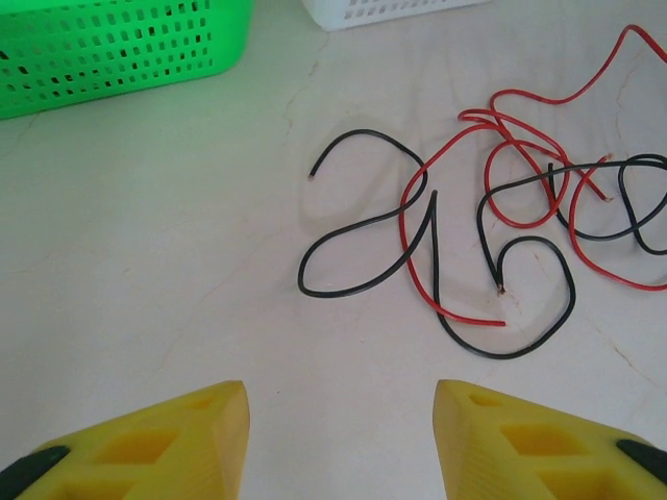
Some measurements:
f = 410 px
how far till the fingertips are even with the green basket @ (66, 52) About 16.5 centimeters, forward only.
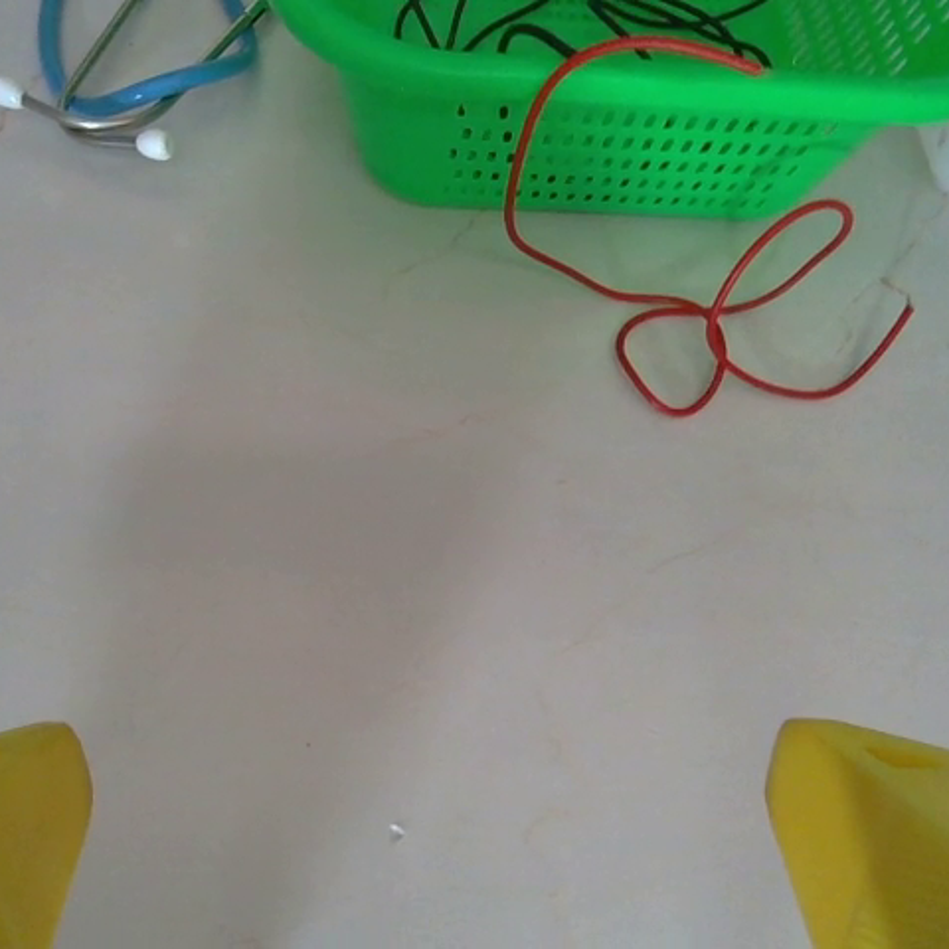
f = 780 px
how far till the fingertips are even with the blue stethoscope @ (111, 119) About 27.5 centimeters, forward only.
